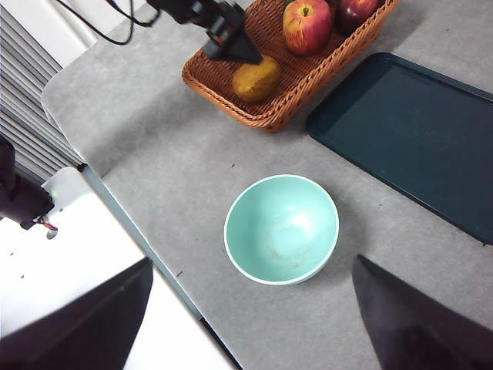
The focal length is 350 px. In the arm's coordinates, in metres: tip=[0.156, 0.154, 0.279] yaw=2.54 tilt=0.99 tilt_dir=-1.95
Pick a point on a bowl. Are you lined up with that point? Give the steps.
Bowl: at (281, 229)
Spot straight below the gripper: (339, 360)
Gap right in the image ≈ -0.048 m
Gap up in the image ≈ 0.138 m
Image right, in the arm's axes = (cos(yaw), sin(yaw)) = (cos(2.54), sin(2.54)) = (-0.824, 0.566)
Image up, in the arm's axes = (-sin(yaw), cos(yaw)) = (-0.566, -0.824)
Move = gap right · image right + gap up · image up = -0.048 · (-0.824, 0.566) + 0.138 · (-0.566, -0.824) = (-0.039, -0.141) m
Target = tip + move = (0.156, 0.154) + (-0.039, -0.141) = (0.117, 0.013) m
Length of the move = √((-0.039)² + (-0.141)²) = 0.146 m
Lined up (within 0.02 m)? 0.146 ≥ 0.02, so no
